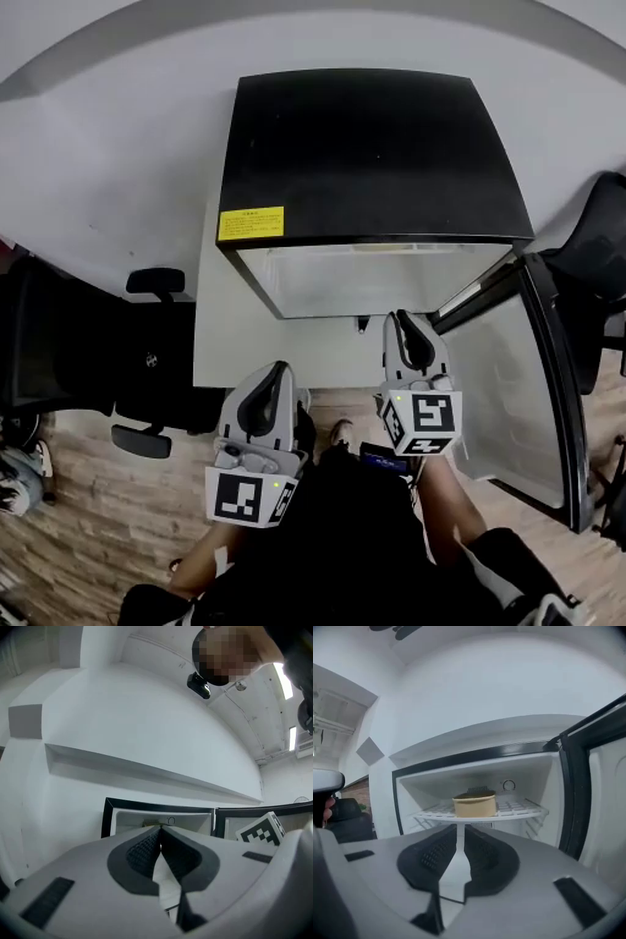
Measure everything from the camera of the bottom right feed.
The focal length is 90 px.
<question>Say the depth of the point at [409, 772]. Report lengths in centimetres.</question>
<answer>20.9 centimetres.</answer>
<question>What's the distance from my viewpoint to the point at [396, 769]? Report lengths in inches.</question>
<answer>27.1 inches.</answer>
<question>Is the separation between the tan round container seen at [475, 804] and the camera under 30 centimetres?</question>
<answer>Yes.</answer>
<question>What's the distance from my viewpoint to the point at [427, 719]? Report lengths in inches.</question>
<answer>20.4 inches.</answer>
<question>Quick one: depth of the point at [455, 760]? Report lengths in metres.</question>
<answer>0.179 metres.</answer>
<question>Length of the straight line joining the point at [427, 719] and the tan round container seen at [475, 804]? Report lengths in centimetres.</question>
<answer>62.9 centimetres.</answer>
